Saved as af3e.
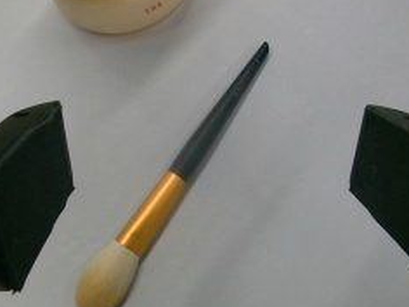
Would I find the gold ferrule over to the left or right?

Left.

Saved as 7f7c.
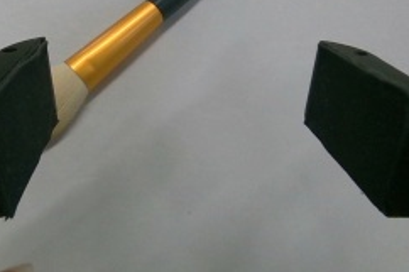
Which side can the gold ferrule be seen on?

Left.

